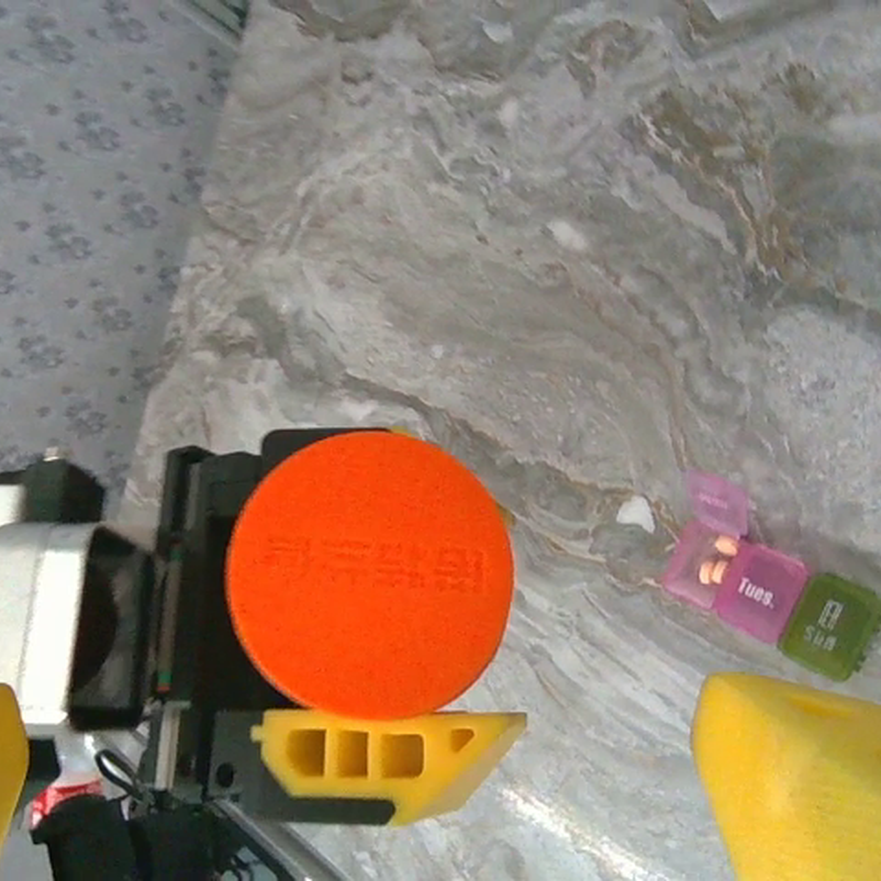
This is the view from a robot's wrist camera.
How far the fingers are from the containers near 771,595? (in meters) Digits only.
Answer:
0.299
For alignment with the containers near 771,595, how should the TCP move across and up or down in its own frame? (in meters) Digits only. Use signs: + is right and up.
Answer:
0.190, -0.129
